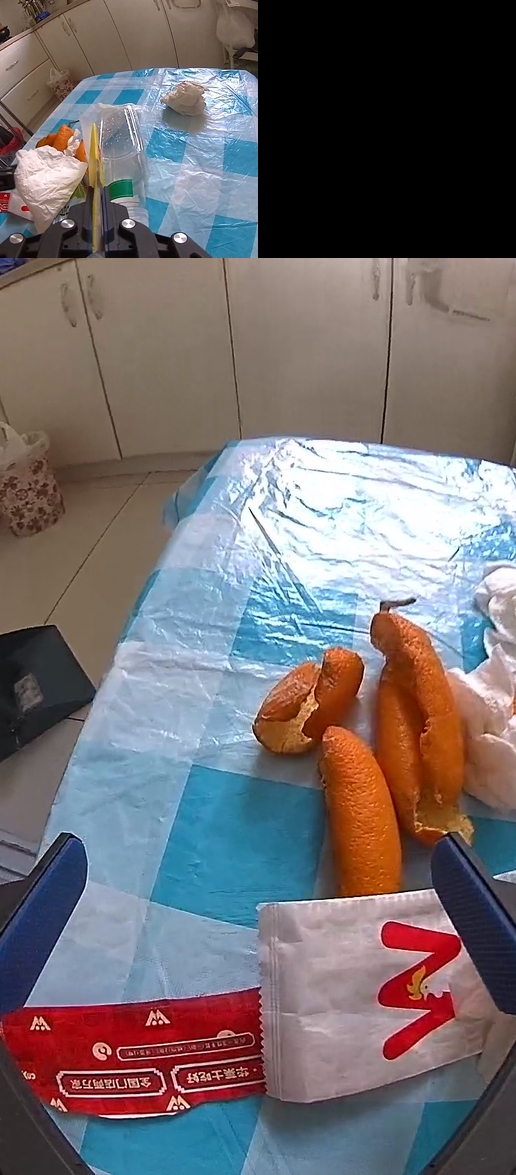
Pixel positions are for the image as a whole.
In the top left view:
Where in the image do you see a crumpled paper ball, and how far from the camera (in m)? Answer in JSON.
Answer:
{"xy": [185, 98], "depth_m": 0.247}

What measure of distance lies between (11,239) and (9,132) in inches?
37.13

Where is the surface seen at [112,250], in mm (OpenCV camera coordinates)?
(-5, 54, 59)

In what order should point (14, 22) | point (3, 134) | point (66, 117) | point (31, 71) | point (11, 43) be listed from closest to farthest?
point (66, 117)
point (3, 134)
point (11, 43)
point (31, 71)
point (14, 22)

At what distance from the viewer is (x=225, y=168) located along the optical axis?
0.584 ft

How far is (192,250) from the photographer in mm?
56

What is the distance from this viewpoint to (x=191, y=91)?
24.3 cm

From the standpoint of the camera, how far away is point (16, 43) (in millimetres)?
1024

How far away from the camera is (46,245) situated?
51mm

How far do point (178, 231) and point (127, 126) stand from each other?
13.0cm

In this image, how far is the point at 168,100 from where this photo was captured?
26.6 cm

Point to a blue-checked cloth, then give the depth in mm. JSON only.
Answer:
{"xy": [219, 176], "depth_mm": 173}

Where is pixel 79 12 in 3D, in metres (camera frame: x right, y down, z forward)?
(-0.312, -0.891, 0.972)

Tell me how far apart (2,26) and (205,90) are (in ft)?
7.02

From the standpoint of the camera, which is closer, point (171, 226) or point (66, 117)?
point (171, 226)

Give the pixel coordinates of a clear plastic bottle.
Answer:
(122, 149)

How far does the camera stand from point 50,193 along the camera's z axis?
0.14 m

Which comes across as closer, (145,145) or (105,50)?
(145,145)

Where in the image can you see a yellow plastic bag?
(95, 149)

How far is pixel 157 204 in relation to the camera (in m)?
0.17

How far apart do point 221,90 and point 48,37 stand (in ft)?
4.83

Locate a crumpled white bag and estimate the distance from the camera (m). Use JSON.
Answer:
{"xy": [47, 178], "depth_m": 0.154}
